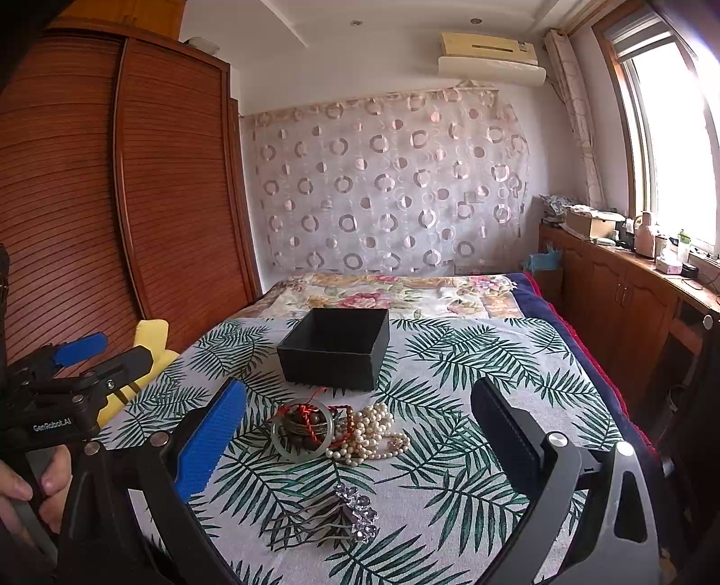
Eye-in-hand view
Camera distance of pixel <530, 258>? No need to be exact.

1.6 meters

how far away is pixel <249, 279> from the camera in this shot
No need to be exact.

1.5 meters

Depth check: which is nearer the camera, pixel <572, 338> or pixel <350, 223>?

Pixel <572, 338>

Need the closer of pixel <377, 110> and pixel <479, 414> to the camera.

Pixel <479, 414>

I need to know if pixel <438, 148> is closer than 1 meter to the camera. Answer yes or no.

No

